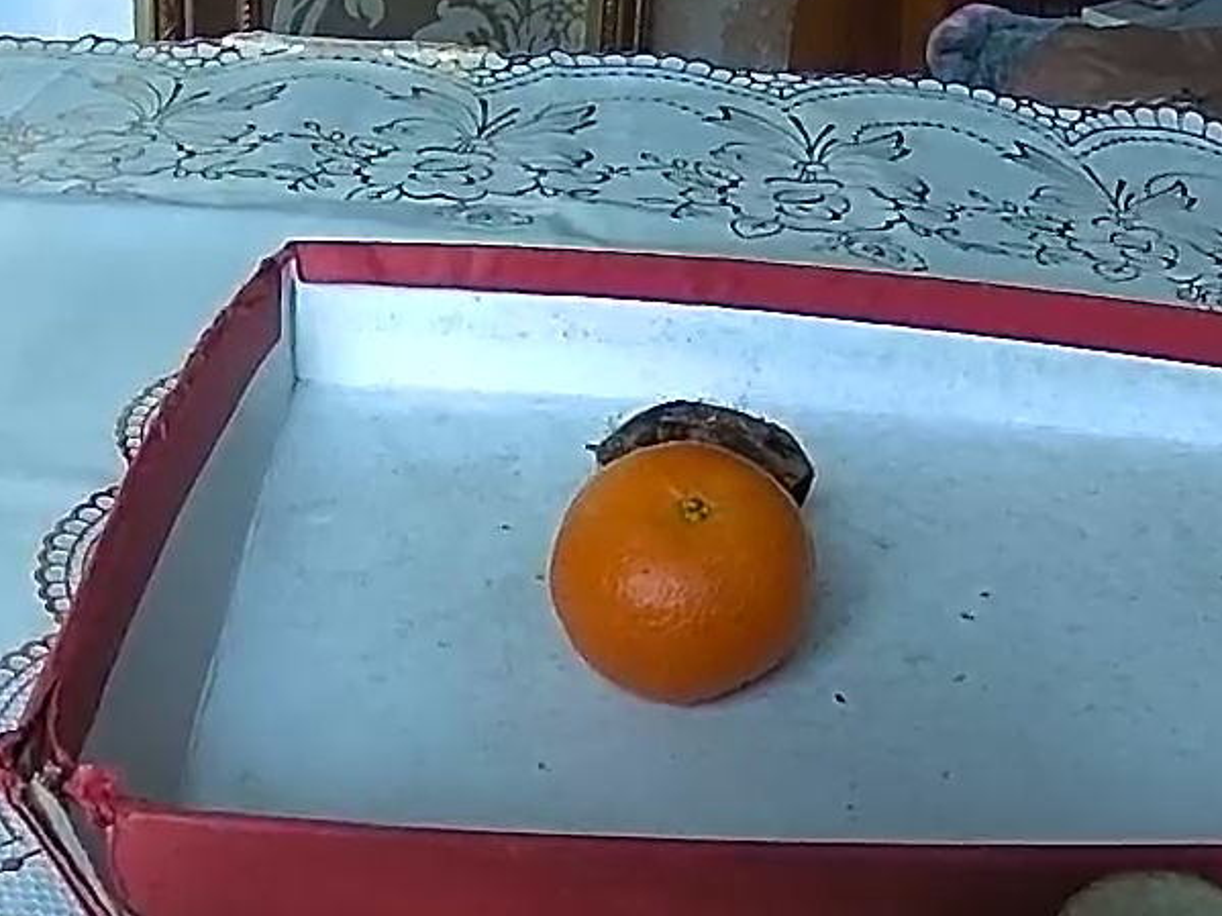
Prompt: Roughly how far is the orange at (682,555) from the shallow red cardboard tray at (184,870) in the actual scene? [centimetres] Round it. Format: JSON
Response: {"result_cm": 10}

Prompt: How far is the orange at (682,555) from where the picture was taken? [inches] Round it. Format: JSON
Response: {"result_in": 9}

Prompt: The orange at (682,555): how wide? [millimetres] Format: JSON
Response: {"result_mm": 42}

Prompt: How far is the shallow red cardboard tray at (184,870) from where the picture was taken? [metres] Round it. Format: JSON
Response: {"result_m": 0.18}

